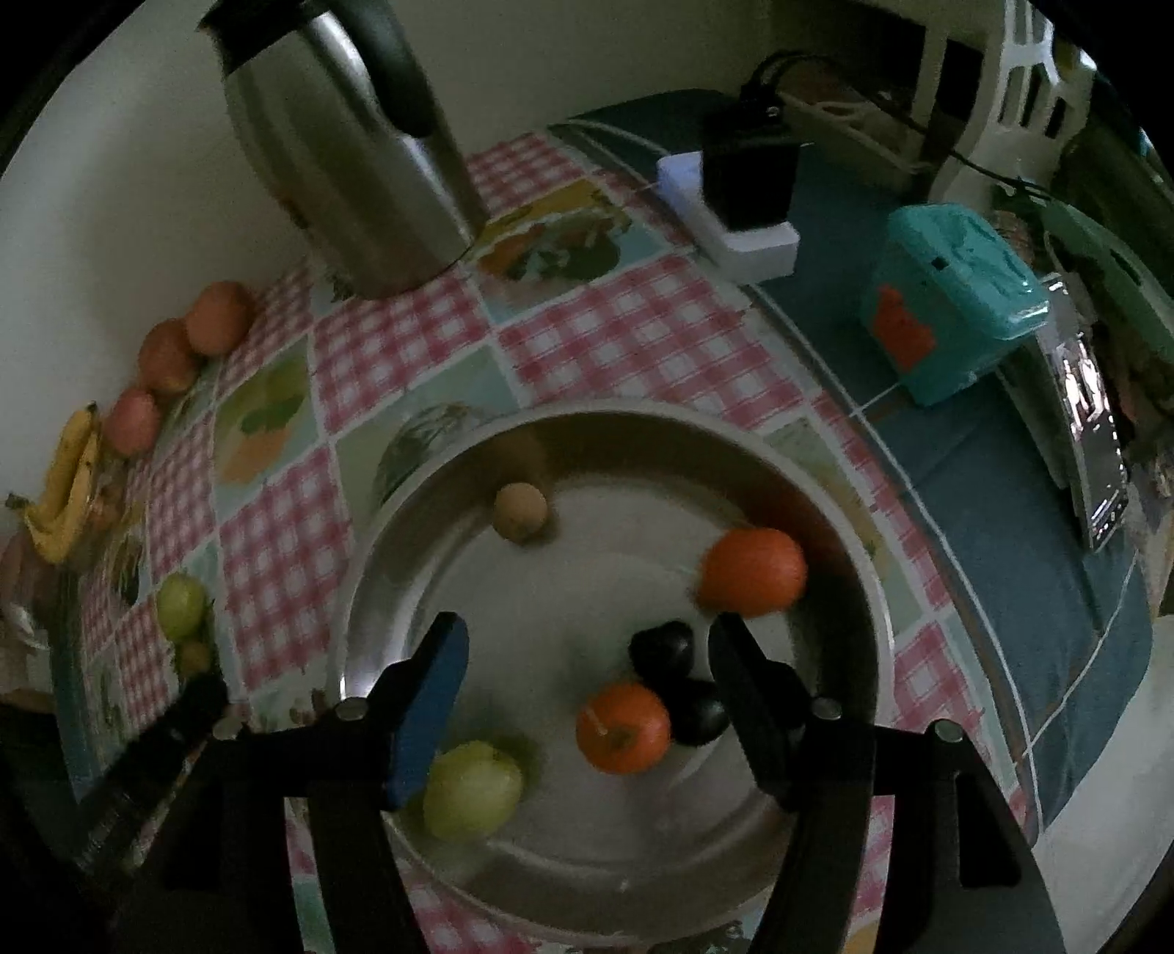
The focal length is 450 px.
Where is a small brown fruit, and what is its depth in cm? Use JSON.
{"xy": [521, 511], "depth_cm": 18.7}
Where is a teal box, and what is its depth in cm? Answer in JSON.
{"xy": [946, 301], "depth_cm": 13.1}
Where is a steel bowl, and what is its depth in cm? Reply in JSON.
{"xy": [624, 422], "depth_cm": 18.4}
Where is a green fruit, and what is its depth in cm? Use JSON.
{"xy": [473, 789], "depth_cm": 14.9}
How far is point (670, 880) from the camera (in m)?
0.14
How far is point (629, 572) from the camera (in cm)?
19.4
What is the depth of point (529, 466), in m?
0.20
